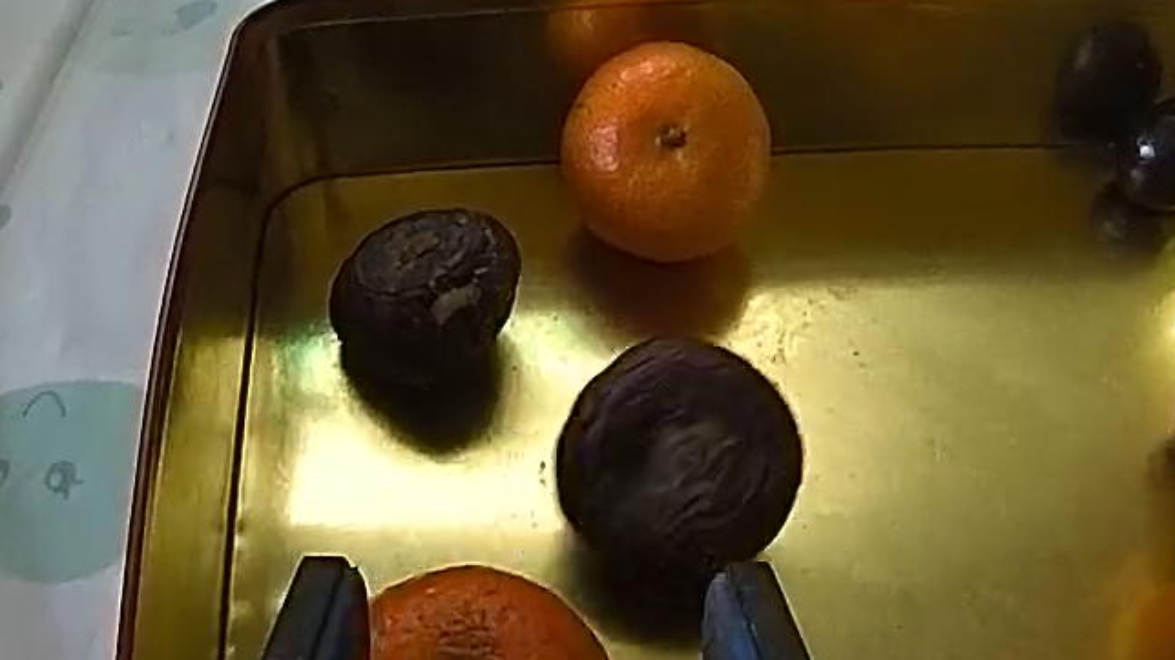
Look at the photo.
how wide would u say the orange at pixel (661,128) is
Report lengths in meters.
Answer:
0.040 m
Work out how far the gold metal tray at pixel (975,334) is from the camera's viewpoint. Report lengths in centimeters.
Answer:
21.5 cm
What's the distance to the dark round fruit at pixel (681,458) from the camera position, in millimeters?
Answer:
164 mm
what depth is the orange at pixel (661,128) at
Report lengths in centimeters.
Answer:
20.5 cm
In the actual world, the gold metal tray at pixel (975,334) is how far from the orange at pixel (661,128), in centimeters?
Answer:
7.7 cm
